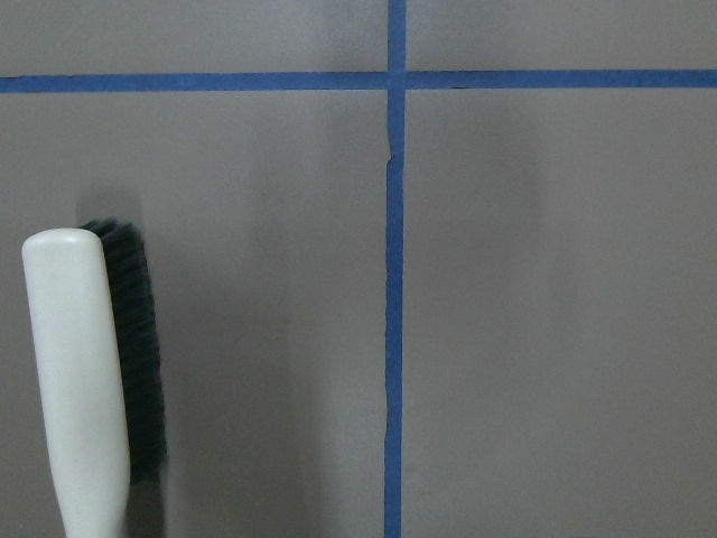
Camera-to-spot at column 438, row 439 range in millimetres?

303

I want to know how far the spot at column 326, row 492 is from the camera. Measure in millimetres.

307

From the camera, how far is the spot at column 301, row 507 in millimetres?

308

